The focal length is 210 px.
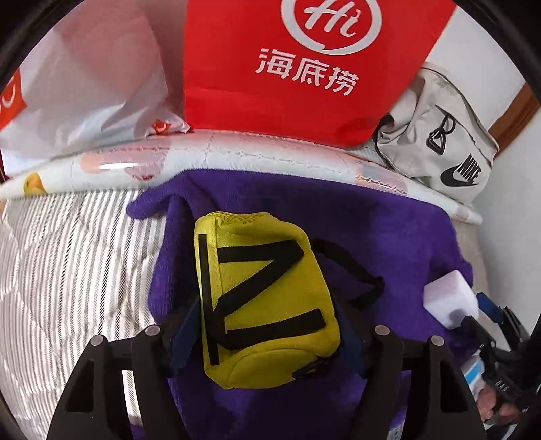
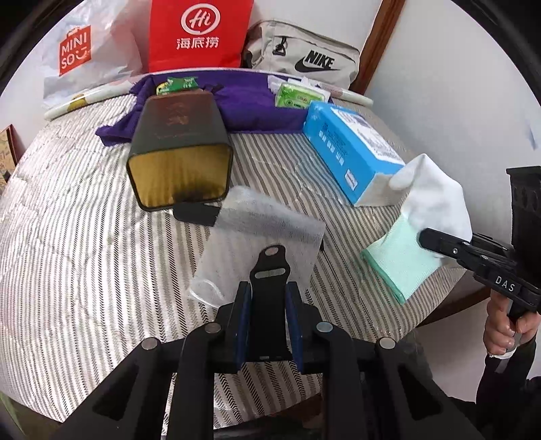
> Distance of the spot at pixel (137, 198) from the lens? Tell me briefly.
Roughly 0.144 m from the viewpoint.
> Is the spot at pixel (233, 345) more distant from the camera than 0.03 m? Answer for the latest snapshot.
yes
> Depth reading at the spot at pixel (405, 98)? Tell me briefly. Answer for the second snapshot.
Depth: 0.474 m.
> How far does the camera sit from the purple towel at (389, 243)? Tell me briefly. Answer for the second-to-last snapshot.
Looks like 0.195 m.
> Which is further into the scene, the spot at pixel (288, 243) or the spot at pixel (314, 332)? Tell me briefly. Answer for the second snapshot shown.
That would be the spot at pixel (288, 243).
